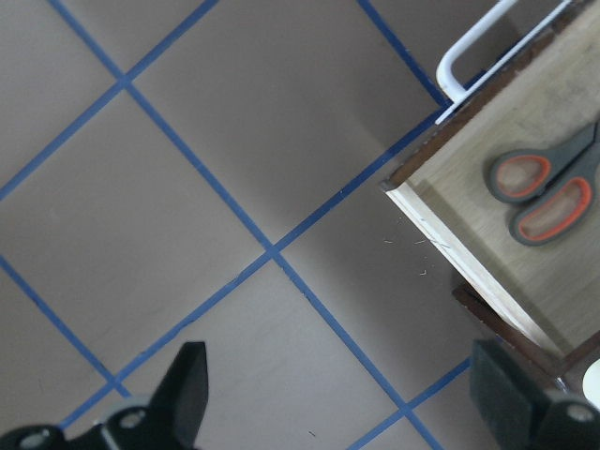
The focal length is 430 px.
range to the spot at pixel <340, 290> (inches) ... 19
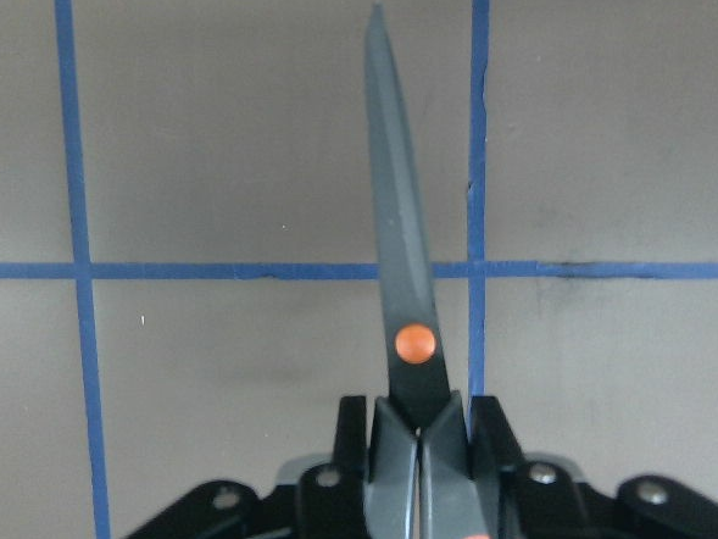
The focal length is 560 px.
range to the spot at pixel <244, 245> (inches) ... 13
